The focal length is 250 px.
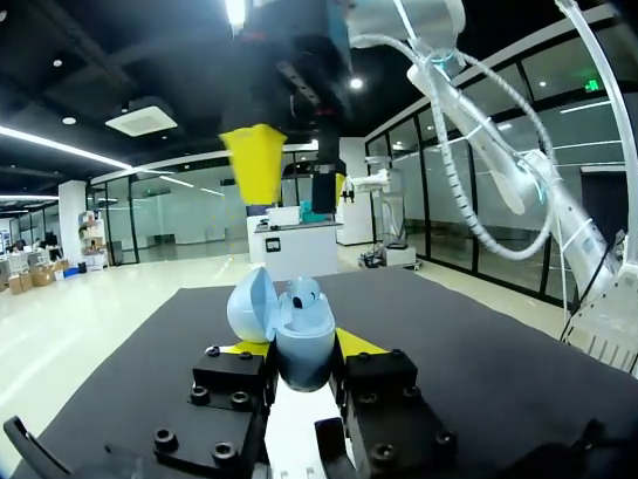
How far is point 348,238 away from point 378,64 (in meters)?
2.94

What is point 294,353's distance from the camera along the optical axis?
0.09 metres

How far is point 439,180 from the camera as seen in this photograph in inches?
122.32

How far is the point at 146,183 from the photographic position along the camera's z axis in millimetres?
4264

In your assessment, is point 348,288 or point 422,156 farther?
point 422,156

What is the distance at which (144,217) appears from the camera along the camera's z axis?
4264 mm

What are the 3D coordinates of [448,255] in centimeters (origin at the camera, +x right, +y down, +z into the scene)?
(180.0, 22.8, 308.1)

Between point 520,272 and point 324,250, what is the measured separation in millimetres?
2220

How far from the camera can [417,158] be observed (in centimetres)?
348.1

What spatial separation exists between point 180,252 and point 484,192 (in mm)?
5157

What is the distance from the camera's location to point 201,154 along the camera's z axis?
448.2 centimetres

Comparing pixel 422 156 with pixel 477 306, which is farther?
pixel 422 156

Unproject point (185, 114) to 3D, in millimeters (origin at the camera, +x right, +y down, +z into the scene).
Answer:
(-1949, -1845, 2900)

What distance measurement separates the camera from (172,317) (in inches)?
18.48

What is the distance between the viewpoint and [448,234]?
306.8 cm

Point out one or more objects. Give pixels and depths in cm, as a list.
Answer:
- case (290, 334): 9.3 cm

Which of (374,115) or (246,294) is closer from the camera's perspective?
(246,294)

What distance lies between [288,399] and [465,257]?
10.507 feet
